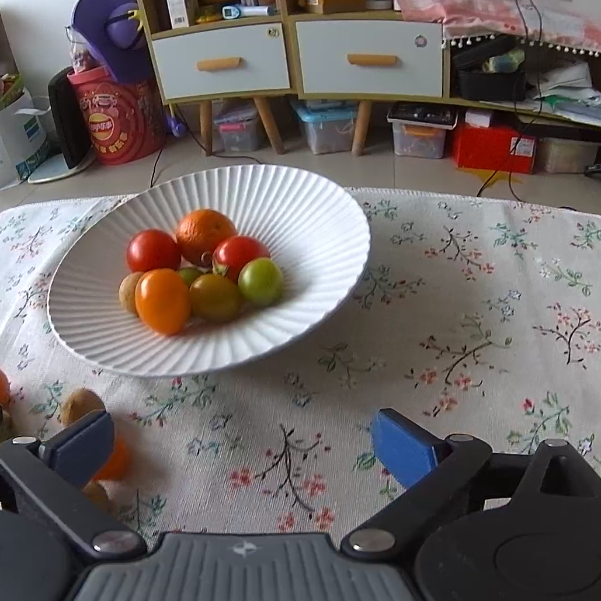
Turning the picture a quarter turn counterclockwise, is the green tomato at x=261, y=278 then above or below the orange tomato at x=163, y=302?
Above.
Pick the item nearer the photo's left edge: the orange tomato at x=163, y=302 or the green tomato at x=261, y=278?
The orange tomato.
